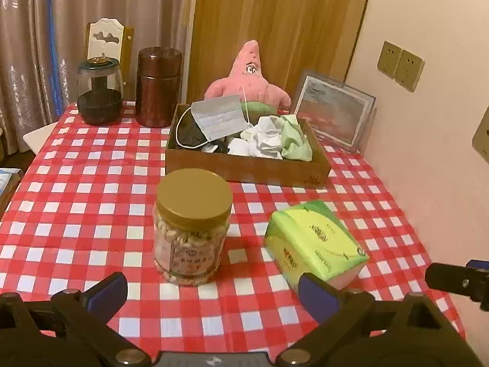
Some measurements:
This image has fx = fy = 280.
Prompt: From the camera's view, can you rule out the gold lid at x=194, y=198 being to the left of the green tissue pack?
Response: no

Prompt: Which direction, as seen by the camera, would carry the green tissue pack away from the brown canister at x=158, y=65 rather than toward it: left or right?
Response: right

Prompt: Considering only the brown canister and the green tissue pack, is the green tissue pack in the background or the foreground?
Response: the foreground

Prompt: Cutting away the image from the bottom up, is the brown canister gone before the green tissue pack?
Response: no

Prompt: If the two vertical halves of the frame changed places, would the brown canister be found to the left of the centre line?
Response: no

Prompt: In a camera frame with z pointing forward, is the z-offset from the brown canister to the gold lid positive or negative?
Response: negative

